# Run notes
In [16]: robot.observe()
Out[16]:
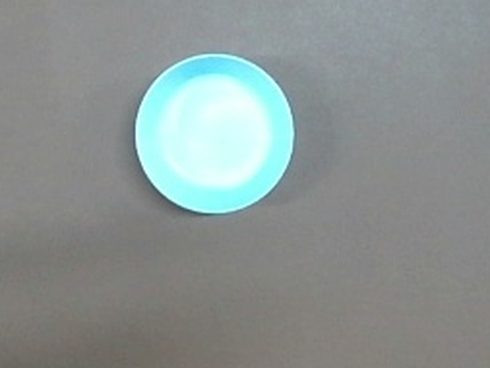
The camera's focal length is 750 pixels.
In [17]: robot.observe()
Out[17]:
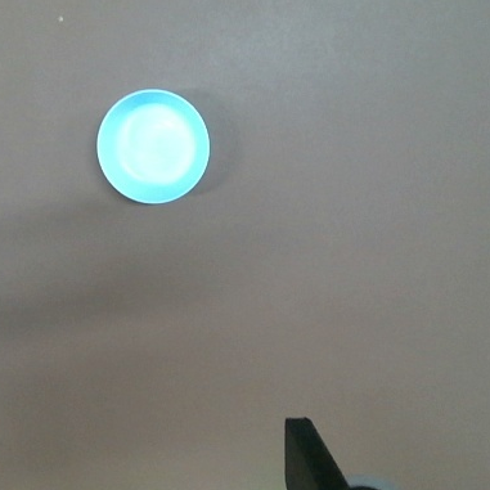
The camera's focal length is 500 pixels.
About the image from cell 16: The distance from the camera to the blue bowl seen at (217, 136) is 609 mm.
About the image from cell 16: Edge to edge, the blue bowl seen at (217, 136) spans 126 mm.
